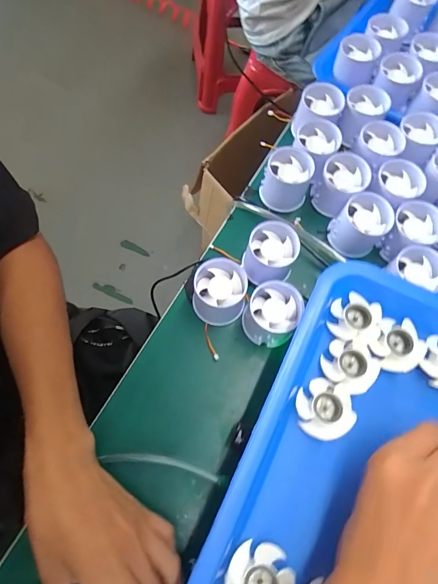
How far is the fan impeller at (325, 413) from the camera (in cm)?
28.8
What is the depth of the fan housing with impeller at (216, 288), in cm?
38.0
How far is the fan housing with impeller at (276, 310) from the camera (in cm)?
37.1
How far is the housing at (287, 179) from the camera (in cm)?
42.9
